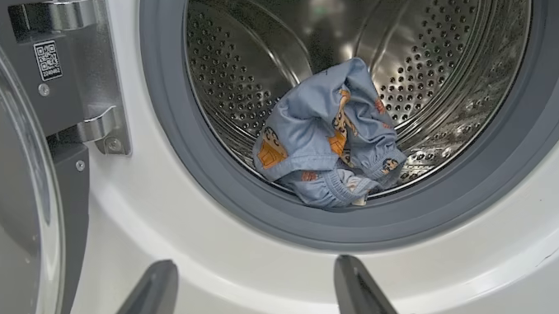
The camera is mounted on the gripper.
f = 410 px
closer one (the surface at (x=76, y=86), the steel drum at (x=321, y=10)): The surface at (x=76, y=86)
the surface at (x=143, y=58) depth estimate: 26.5 cm
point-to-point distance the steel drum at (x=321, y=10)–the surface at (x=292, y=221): 33.4 cm
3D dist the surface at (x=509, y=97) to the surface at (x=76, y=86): 31.5 cm
